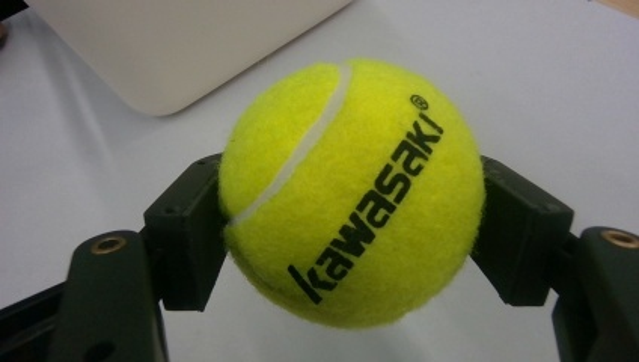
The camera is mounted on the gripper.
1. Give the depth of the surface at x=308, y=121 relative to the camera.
Depth: 0.070 metres.
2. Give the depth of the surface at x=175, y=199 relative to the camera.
Depth: 0.076 metres.
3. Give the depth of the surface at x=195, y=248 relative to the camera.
Depth: 0.074 metres.
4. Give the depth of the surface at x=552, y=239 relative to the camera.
Depth: 0.074 metres.
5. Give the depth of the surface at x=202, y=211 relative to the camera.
Depth: 0.078 metres.
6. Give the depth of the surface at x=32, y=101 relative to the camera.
Depth: 0.305 metres.
